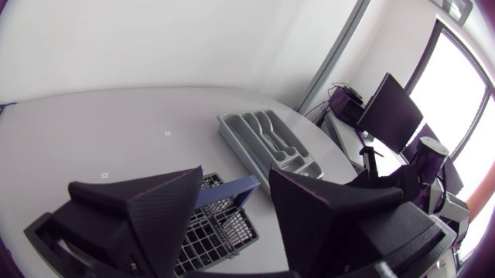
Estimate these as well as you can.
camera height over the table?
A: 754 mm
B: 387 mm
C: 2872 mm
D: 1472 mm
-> B
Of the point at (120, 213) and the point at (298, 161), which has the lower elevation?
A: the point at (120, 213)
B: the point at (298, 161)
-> B
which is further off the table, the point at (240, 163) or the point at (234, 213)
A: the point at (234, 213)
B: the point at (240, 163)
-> A
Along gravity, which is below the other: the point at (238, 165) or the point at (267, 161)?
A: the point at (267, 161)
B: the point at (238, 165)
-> B
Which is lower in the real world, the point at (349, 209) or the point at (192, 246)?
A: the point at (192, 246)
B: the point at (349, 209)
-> A
